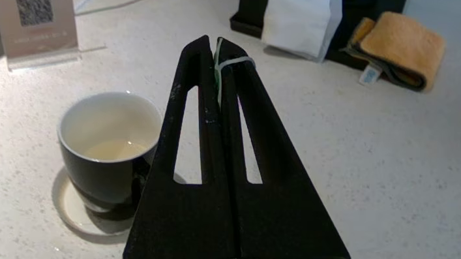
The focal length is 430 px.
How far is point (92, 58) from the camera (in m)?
0.604
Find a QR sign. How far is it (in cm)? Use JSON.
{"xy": [35, 9], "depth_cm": 55.5}
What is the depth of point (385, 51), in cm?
58.5
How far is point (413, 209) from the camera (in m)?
0.417
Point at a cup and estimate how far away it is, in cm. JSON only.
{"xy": [111, 123], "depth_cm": 40.2}
